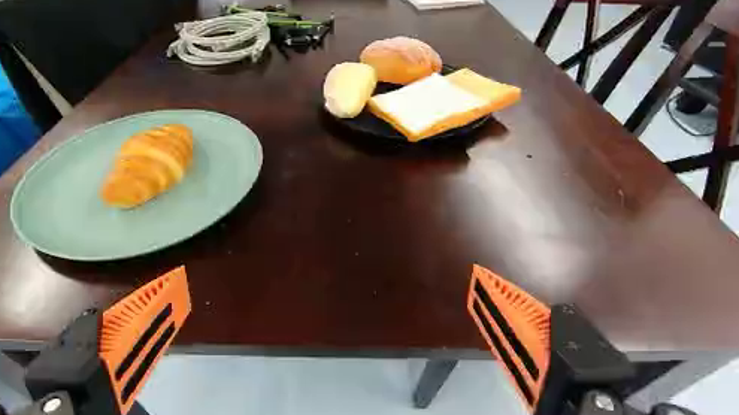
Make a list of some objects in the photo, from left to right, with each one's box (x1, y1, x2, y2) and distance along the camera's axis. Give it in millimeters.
1. green plate: [10, 110, 263, 261]; 359 mm
2. croissant: [102, 124, 194, 208]; 374 mm
3. coiled white cable: [167, 12, 270, 66]; 643 mm
4. yellow bread roll: [324, 63, 376, 118]; 472 mm
5. black plate: [328, 66, 491, 143]; 479 mm
6. yellow bread roll: [360, 36, 442, 85]; 516 mm
7. bread slice: [367, 69, 521, 142]; 453 mm

